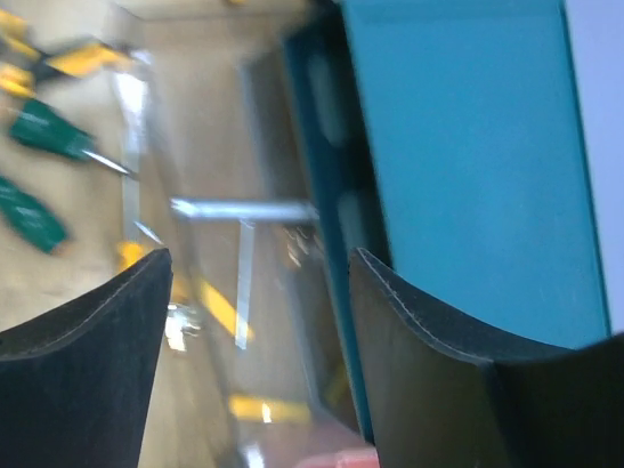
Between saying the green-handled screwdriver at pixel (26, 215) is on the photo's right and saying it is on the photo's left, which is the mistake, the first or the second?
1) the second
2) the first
2
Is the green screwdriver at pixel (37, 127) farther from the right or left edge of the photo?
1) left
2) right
2
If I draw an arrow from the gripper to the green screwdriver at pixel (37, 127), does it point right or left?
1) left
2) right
1
